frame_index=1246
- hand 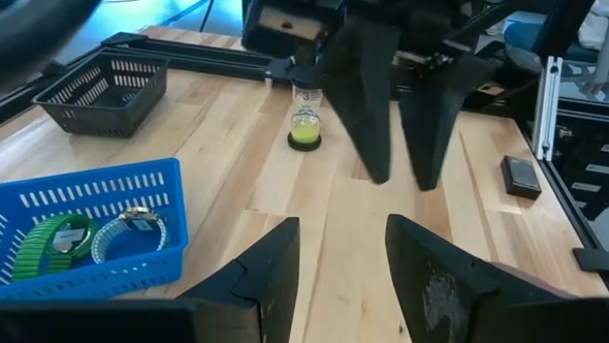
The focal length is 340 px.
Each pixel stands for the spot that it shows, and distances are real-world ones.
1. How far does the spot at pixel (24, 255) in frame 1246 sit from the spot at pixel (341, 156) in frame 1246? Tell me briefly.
roughly 12.9in
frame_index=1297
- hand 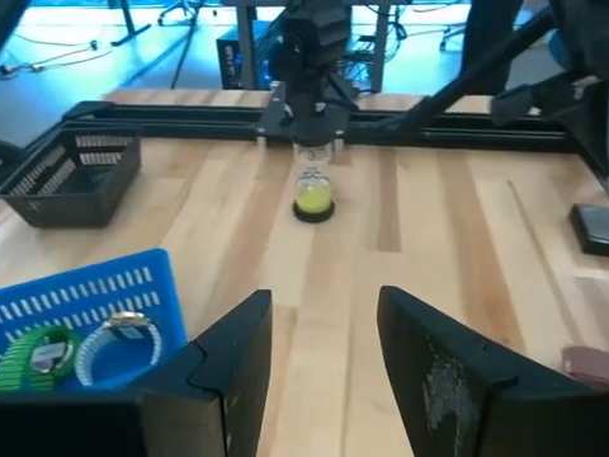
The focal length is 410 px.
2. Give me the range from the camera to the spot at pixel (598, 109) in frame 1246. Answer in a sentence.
The camera is 21.0in from the spot at pixel (598, 109) in frame 1246.
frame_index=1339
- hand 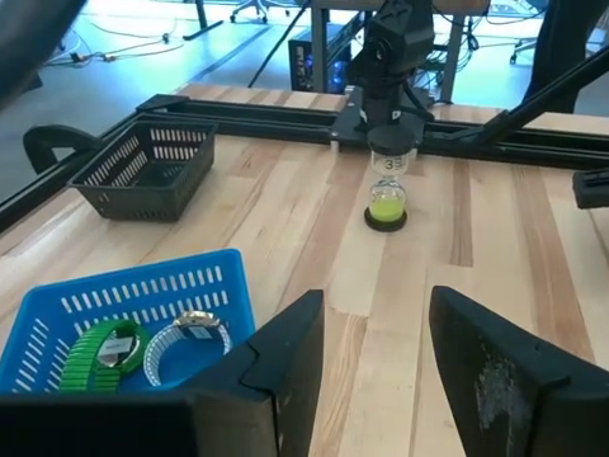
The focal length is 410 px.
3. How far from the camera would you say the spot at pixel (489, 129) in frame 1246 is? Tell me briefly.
Close to 20.2in.
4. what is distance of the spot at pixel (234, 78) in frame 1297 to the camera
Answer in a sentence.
The spot at pixel (234, 78) in frame 1297 sits about 93.9in away.
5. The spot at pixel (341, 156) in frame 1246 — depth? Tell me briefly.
Around 17.2in.
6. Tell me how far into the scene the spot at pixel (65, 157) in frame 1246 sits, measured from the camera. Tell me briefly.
Somewhere near 16.0in.
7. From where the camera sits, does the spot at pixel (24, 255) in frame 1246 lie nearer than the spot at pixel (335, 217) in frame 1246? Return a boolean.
True
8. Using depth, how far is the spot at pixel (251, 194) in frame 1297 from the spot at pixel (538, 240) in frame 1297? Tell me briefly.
12.0in
